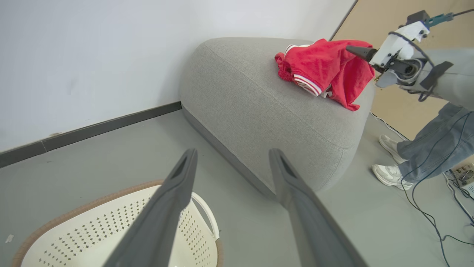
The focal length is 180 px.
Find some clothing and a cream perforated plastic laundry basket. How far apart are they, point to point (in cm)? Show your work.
Clothing: at (316, 65), depth ≈ 40.6 cm
Cream perforated plastic laundry basket: at (79, 240), depth ≈ 32.9 cm
Difference across the image ≈ 60.1 cm
Depth difference = 40.6 - 32.9 = 7.7 cm
Straight-line distance = sqrt(difference across the image^2 + depth difference^2) = sqrt(60.1^2 + 7.7^2) = 60.6 cm
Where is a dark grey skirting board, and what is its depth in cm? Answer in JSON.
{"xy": [38, 147], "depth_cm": 44.7}
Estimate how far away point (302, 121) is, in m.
0.42
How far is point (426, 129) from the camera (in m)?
0.97
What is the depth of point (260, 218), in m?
0.56
